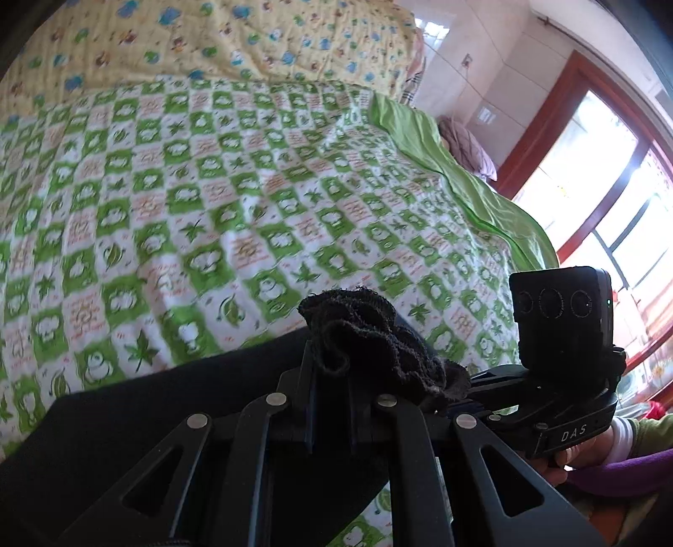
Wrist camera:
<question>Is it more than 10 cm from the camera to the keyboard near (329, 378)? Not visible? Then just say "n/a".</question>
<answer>n/a</answer>
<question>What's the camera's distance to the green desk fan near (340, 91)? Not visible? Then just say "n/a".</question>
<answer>n/a</answer>
